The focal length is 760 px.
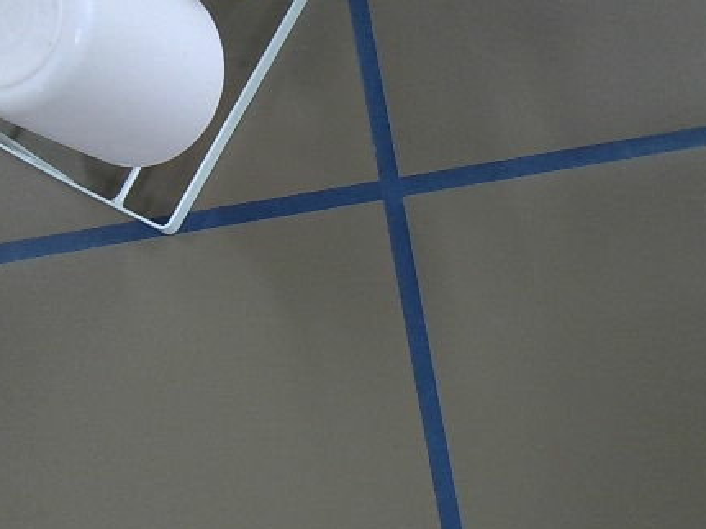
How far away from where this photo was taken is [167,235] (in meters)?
0.39

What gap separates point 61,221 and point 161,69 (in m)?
0.16

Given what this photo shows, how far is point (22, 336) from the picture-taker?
383 mm

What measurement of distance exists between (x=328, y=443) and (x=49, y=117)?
0.20 meters

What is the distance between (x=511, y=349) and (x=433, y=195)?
3.44 inches

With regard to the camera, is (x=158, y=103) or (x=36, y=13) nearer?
(x=36, y=13)

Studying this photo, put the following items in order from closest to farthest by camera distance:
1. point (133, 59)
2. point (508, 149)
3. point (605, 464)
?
point (133, 59) → point (605, 464) → point (508, 149)

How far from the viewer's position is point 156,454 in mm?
373

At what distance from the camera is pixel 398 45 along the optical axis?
40.0 centimetres

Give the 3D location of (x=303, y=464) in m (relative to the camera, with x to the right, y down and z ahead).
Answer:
(-0.024, 0.098, 0.371)

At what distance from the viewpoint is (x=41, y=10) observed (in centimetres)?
23.0

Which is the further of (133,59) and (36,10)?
(133,59)

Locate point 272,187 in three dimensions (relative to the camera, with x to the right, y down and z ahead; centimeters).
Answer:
(-4.1, -3.9, 39.1)

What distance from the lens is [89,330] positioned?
38.3 cm

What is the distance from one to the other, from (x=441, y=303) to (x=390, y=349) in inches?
1.35

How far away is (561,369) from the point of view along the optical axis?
37.4 centimetres

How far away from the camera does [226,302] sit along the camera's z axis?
0.38 metres

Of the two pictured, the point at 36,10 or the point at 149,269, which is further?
the point at 149,269

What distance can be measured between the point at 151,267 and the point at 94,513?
0.405ft

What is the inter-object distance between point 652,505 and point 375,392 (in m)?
0.15

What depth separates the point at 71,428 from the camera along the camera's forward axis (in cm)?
37.6

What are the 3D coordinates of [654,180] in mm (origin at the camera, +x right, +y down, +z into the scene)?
(154, -43, 387)

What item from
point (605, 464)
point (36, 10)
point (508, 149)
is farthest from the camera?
point (508, 149)
